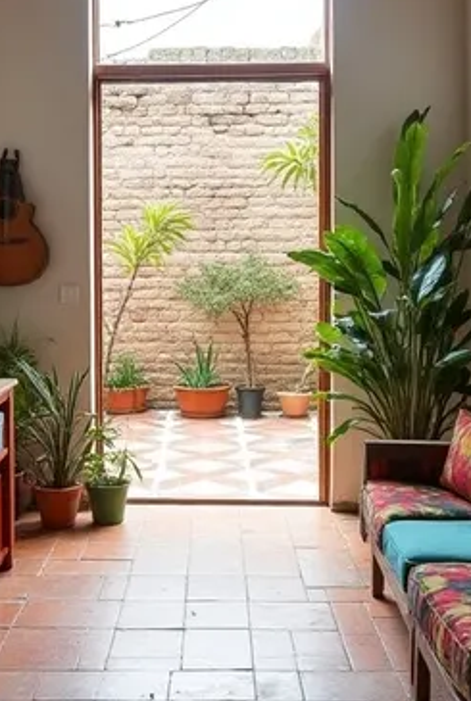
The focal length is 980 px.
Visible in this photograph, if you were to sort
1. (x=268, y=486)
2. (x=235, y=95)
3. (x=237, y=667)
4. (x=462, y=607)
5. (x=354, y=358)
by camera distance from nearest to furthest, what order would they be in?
1. (x=462, y=607)
2. (x=237, y=667)
3. (x=354, y=358)
4. (x=268, y=486)
5. (x=235, y=95)

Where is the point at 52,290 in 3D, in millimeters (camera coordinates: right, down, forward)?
(-1024, -336, 5441)

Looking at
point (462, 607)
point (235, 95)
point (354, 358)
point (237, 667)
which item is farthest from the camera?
point (235, 95)

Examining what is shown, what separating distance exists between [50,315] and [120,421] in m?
2.98

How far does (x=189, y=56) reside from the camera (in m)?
7.18

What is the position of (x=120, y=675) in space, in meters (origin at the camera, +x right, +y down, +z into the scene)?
(-0.40, 1.10, 3.43)

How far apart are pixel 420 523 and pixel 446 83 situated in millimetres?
2750

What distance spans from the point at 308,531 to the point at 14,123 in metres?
2.73

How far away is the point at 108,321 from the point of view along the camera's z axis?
8.87 metres

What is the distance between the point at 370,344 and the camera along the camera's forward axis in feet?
15.9

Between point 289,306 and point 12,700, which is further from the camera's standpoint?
point 289,306

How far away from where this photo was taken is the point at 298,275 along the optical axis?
346 inches

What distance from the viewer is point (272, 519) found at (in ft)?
17.8

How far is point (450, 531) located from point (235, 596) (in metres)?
1.07

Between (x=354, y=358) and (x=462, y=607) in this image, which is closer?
(x=462, y=607)

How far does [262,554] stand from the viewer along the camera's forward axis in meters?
4.79

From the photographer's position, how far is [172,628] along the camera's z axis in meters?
3.84

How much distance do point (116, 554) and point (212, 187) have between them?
468 cm

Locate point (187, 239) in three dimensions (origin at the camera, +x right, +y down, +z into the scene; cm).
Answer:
(-43, -100, 872)

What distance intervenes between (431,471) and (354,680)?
112cm

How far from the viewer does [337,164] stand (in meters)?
5.40

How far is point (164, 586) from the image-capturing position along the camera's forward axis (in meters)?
4.30

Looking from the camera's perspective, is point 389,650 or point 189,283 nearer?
point 389,650
